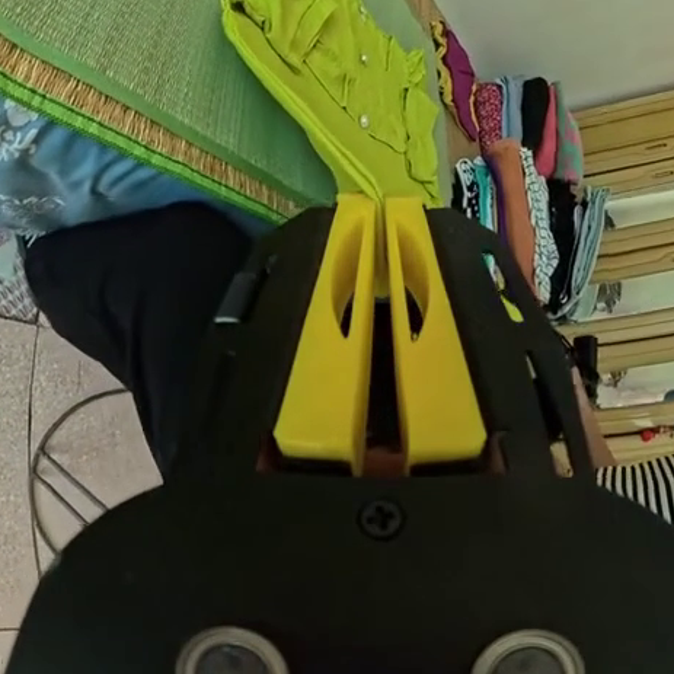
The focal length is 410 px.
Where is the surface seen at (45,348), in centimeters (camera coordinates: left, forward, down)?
(72.8, 91.5, 7.8)

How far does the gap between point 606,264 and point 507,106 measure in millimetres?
978

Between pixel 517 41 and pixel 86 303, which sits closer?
pixel 86 303

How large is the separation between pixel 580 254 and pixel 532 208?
0.41 metres

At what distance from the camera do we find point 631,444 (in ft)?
5.43

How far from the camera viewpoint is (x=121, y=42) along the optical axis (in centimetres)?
31.1

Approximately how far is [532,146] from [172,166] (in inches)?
64.30

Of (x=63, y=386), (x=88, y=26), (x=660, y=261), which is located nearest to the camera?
(x=88, y=26)

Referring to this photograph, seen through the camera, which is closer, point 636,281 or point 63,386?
point 63,386

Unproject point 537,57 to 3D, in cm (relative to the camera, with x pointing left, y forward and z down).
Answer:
(-97.3, 149.1, -129.3)

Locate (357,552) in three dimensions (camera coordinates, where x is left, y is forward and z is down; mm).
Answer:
(-2, 55, 30)

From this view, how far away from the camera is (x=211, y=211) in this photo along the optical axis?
1.579 ft

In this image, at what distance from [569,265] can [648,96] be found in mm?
1398

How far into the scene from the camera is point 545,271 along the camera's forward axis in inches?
44.84

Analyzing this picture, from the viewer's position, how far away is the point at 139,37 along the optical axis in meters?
0.33

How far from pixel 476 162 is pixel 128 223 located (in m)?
1.16

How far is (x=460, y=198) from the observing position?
1.23 meters

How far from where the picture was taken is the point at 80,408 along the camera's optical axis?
100.0 cm

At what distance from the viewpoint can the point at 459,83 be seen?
1266 mm

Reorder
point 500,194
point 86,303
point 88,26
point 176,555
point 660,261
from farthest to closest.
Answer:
1. point 660,261
2. point 500,194
3. point 86,303
4. point 88,26
5. point 176,555

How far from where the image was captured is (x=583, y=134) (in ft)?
6.07

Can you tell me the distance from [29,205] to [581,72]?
2319mm

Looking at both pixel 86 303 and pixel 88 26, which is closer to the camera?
pixel 88 26
